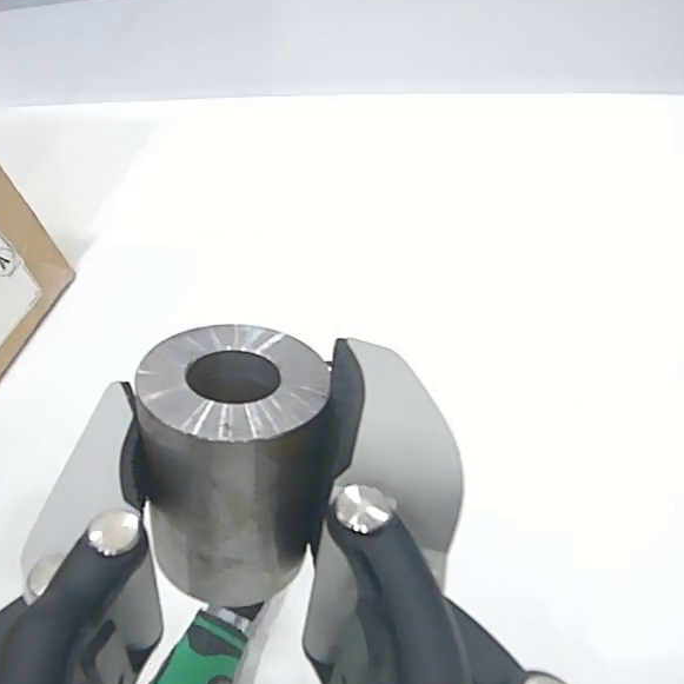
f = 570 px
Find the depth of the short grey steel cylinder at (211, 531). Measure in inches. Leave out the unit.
4.2
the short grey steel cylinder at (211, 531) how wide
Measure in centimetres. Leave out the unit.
3.2
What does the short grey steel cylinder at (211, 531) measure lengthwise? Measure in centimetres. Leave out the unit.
5.6
